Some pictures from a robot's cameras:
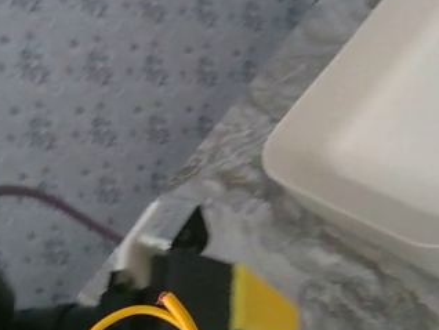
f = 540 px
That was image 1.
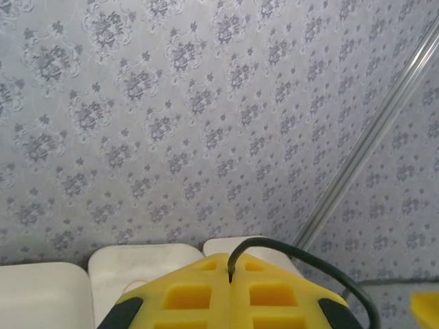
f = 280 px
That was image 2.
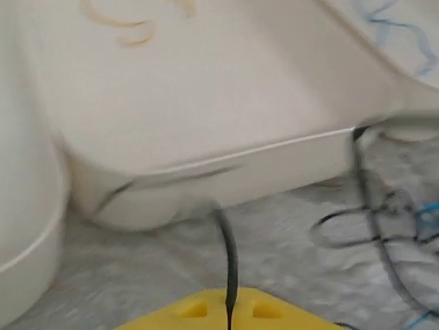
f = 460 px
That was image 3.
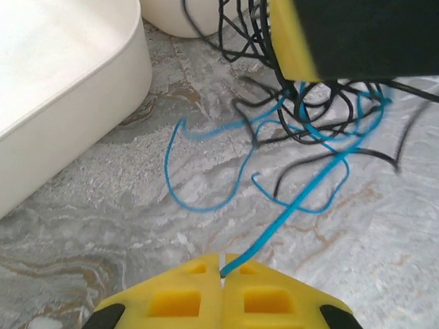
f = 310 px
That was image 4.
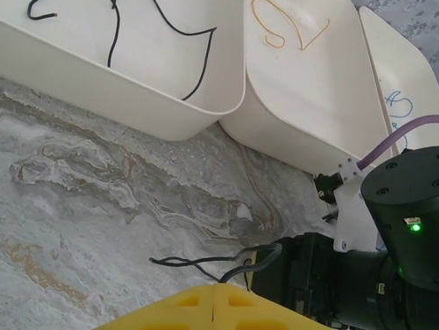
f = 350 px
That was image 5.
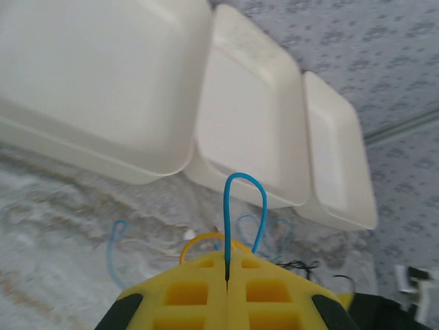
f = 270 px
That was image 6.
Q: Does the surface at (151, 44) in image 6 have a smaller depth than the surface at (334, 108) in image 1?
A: yes
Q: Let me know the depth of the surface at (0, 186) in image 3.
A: 30.2cm
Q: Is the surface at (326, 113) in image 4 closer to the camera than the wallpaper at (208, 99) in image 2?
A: yes
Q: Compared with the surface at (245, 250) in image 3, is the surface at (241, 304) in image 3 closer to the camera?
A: yes
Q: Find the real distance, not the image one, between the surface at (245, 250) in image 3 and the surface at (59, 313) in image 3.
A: 12.4cm
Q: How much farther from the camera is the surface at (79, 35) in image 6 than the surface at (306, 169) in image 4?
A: 14.5cm
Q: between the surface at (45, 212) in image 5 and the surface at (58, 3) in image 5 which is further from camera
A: the surface at (58, 3) in image 5
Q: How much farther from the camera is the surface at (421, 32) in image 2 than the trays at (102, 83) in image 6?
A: 29.8cm
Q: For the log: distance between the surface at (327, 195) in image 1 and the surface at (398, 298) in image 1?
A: 14.0cm
